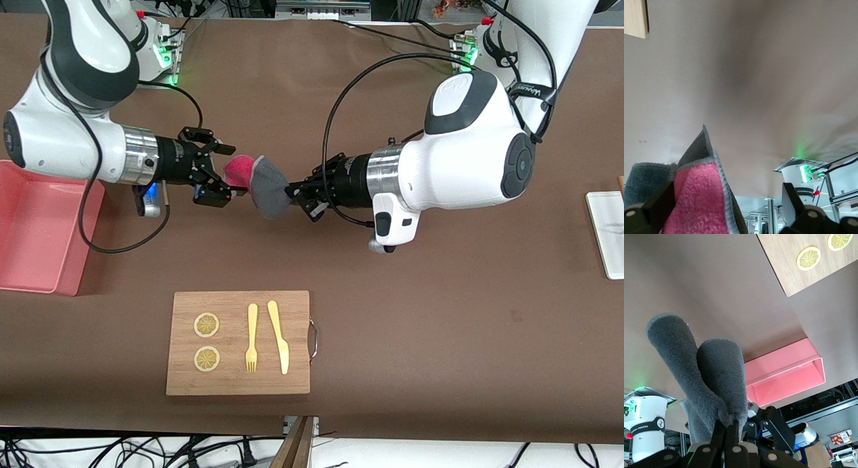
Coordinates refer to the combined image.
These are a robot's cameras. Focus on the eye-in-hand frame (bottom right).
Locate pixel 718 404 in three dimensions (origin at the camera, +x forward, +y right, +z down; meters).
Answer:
(0.163, -0.017, 0.041)

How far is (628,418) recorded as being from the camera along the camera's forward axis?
81.3 cm

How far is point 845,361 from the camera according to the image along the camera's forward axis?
1.065 metres

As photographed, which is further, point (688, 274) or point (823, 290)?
point (823, 290)

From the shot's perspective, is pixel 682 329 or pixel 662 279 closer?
pixel 682 329

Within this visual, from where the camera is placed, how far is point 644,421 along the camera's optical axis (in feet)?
2.621

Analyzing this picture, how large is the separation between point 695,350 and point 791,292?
468 mm

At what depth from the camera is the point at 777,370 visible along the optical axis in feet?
2.636

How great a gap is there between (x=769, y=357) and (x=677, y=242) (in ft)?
1.743

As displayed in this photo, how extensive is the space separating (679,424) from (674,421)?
72 mm

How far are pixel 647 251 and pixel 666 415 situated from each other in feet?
2.786

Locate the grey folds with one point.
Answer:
(711, 380)

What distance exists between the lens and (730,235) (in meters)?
0.444

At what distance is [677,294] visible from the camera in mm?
529

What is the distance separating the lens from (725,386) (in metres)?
0.178

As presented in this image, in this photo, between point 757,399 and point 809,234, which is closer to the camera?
point 809,234

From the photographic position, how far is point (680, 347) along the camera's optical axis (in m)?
0.194

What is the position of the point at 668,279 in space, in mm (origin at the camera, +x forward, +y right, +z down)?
(491, -166, -163)
